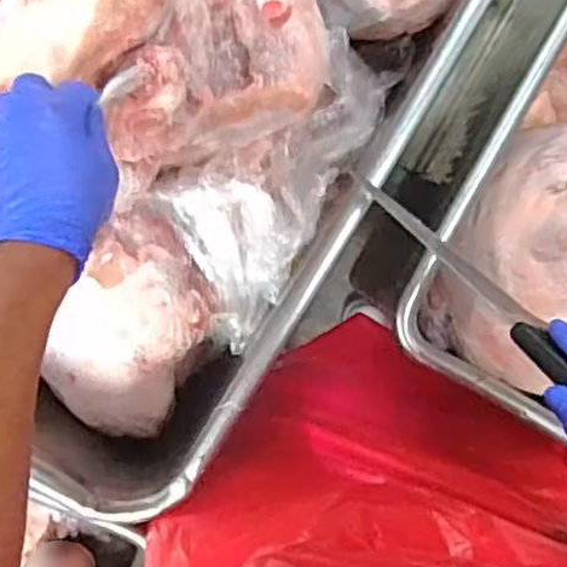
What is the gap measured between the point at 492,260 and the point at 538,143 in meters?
0.127

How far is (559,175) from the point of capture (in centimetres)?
72.3

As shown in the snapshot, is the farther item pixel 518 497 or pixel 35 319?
pixel 518 497

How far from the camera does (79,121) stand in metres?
0.492

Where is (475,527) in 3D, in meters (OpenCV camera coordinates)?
(0.131, 0.165, 0.511)

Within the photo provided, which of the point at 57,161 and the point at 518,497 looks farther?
the point at 518,497

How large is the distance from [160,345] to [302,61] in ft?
1.006

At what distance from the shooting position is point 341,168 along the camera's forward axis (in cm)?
80.8

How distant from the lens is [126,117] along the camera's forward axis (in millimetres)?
575

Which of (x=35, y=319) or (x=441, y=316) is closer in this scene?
(x=35, y=319)

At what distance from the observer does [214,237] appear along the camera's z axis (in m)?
0.769

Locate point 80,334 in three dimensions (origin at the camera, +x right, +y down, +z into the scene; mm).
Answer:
(-194, 48, 723)

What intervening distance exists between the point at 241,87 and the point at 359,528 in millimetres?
403

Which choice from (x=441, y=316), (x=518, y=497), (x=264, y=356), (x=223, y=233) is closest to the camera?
(x=518, y=497)

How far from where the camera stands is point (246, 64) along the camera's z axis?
2.221 ft

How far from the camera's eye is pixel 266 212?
77.1 cm

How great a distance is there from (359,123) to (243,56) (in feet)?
0.584

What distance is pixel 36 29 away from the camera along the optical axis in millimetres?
579

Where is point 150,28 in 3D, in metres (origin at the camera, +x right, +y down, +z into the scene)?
(-0.101, -0.194, 0.568)

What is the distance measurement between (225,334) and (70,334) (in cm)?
15.3

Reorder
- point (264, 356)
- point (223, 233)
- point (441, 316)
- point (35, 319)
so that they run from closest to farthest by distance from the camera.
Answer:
point (35, 319), point (264, 356), point (223, 233), point (441, 316)

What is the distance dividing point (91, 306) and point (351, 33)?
407mm

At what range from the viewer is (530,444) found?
666 millimetres
